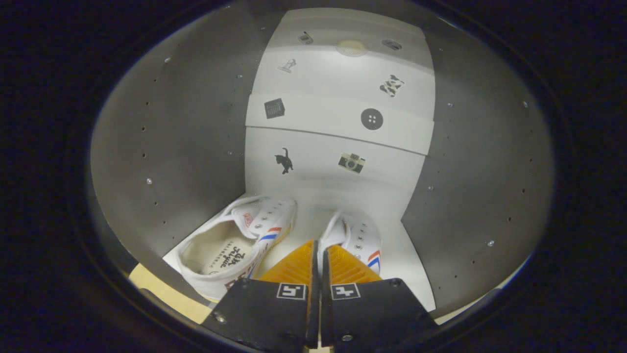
What depth would a depth sensor at the camera report for the spot at x=230, y=151 (millimetres)?
=> ~245 mm
What is the depth value of the spot at x=377, y=127 (millimetres)?
=> ~233 mm
What's the length of the vector from the spot at x=230, y=151 to the spot at x=306, y=111 (millimetres)?
=> ~151 mm
The spot at x=212, y=192 is how far from the spot at x=327, y=167 (millimetres)?
=> ~200 mm
If I'm looking through this camera, how far away is the spot at x=212, y=192 (millimetres)?
=> ~219 mm
